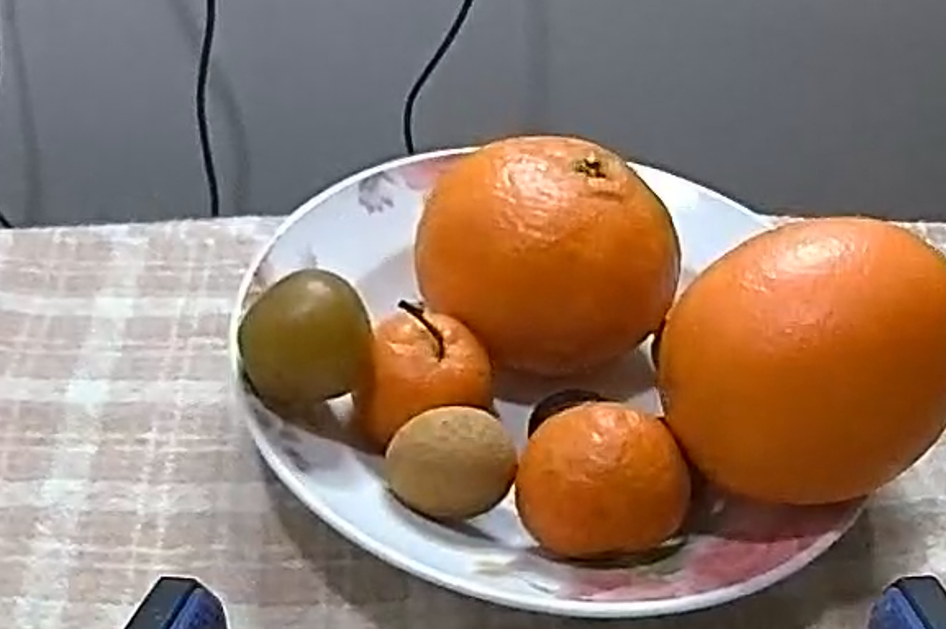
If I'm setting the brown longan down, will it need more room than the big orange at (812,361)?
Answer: no
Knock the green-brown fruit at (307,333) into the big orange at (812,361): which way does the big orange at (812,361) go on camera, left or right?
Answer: right
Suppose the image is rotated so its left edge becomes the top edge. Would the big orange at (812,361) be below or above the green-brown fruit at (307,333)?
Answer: below
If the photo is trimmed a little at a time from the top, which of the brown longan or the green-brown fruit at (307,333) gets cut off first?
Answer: the green-brown fruit
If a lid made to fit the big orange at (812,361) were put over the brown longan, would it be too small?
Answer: no
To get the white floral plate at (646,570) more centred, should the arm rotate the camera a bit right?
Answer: yes
